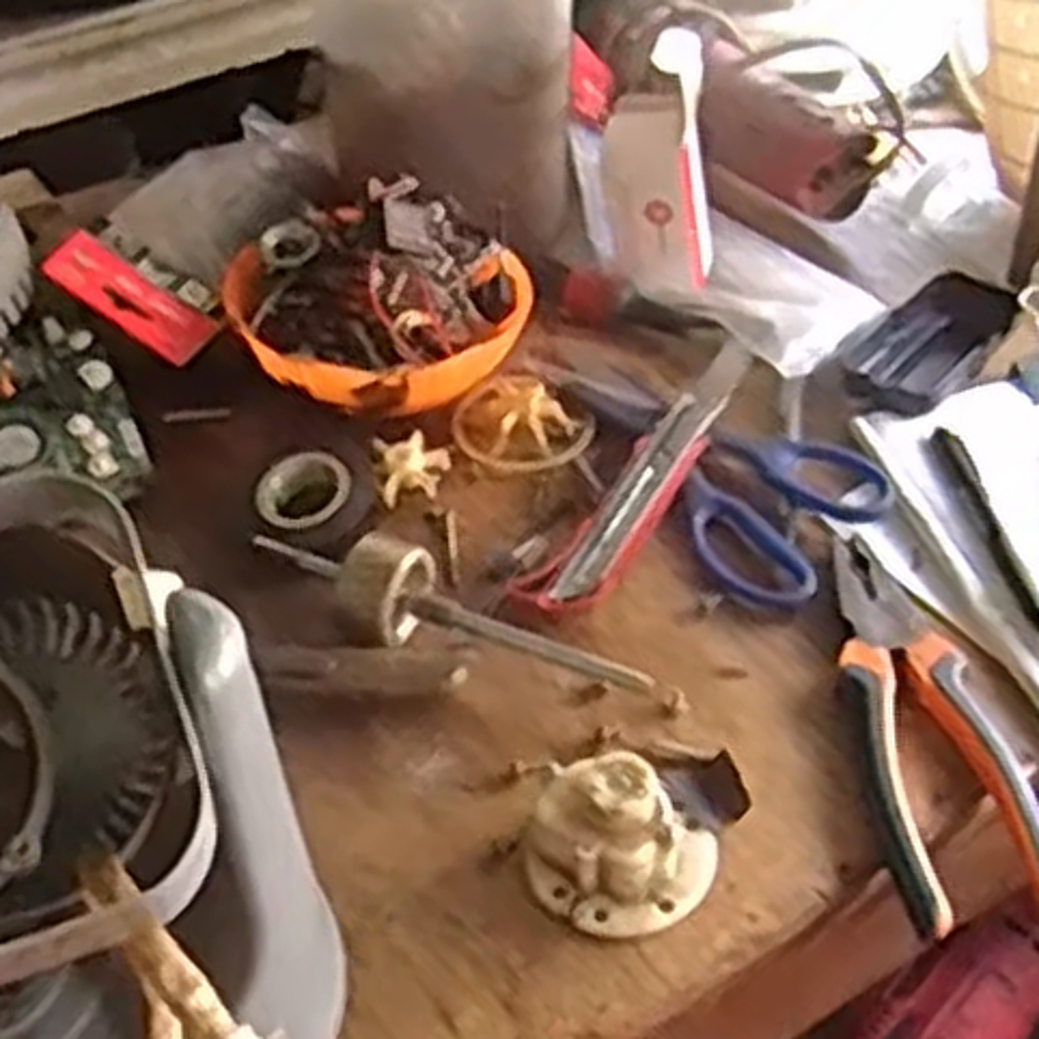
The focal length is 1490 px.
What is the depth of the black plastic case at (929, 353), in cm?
76.2
